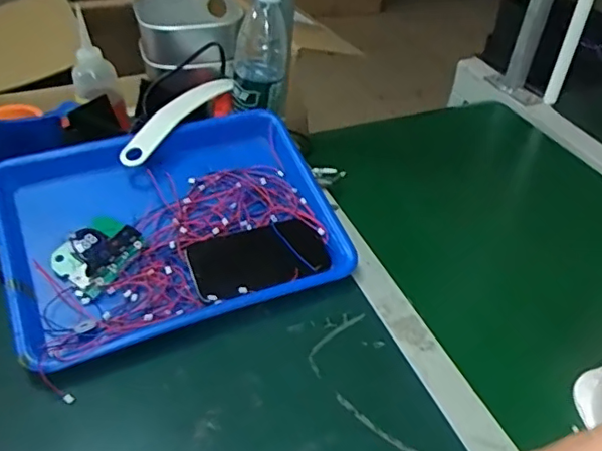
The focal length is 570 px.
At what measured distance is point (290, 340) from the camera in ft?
1.775

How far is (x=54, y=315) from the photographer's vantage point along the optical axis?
0.528 meters

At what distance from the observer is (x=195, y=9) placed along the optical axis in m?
0.862

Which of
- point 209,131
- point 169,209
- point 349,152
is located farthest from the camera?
point 349,152

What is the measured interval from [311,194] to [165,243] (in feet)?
0.563

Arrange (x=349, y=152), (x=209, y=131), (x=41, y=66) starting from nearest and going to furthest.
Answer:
(x=209, y=131), (x=349, y=152), (x=41, y=66)

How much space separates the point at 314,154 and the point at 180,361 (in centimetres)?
34.1

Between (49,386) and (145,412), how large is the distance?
85 millimetres

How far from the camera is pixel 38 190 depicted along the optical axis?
2.010 feet

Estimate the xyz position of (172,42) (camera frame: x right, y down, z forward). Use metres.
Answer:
(-0.170, -0.241, 0.748)

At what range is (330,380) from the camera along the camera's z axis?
515 mm

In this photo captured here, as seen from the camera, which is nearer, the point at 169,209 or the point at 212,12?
the point at 169,209

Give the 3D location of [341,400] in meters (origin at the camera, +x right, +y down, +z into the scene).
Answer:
(0.036, 0.155, 0.502)

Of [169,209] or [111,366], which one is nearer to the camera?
[111,366]

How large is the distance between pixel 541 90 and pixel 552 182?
0.166 m

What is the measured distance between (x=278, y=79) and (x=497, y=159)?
1.642ft

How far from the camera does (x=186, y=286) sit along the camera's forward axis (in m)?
0.567

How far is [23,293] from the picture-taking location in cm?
53.3

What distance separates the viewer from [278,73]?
2.297 ft

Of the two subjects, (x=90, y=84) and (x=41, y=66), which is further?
(x=41, y=66)

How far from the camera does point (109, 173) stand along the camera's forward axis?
63.6cm

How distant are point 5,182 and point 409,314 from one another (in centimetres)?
44.0

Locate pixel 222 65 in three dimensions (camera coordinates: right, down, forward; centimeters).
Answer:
(-10.5, -21.3, 75.6)
